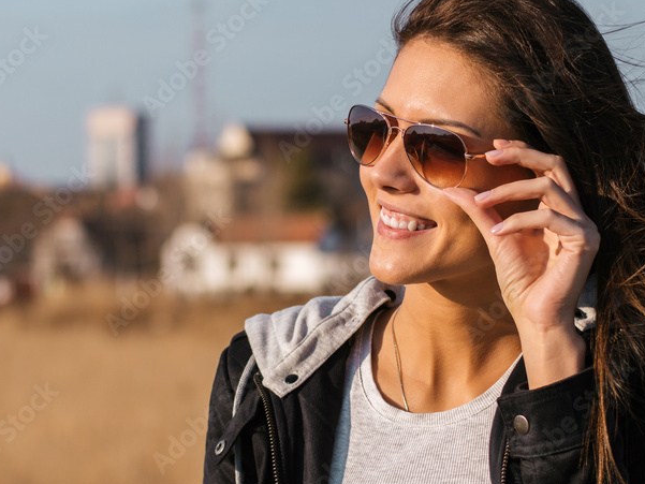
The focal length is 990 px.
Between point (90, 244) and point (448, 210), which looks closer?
point (448, 210)

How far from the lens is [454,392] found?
2.34 m

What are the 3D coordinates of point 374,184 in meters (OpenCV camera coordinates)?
(0.12, -0.14, 2.34)

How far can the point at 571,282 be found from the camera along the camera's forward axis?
84.3 inches

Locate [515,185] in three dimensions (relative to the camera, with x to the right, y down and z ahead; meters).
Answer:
(0.41, -0.12, 2.16)

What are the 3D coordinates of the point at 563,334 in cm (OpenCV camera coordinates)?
(51, 20, 214)

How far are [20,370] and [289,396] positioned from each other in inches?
791

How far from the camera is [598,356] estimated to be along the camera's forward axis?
2.15 m

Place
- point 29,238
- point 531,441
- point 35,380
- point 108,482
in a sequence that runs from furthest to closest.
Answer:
point 29,238 → point 35,380 → point 108,482 → point 531,441

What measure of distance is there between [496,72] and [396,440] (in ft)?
2.79

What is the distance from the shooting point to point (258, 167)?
51.9m

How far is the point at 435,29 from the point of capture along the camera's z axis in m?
2.33

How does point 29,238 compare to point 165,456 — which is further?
point 29,238

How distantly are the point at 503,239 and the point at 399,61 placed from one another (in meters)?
0.50

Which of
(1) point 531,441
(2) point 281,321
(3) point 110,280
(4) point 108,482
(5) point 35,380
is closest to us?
(1) point 531,441

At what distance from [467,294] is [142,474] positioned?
1153 centimetres

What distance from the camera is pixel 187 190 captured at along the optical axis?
162ft

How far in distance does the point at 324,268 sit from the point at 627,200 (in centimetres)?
4040

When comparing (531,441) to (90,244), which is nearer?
(531,441)

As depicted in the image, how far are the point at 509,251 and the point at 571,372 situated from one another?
29cm

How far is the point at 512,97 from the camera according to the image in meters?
2.25

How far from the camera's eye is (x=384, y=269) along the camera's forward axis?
7.27 ft

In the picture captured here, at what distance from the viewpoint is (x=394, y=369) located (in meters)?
2.39
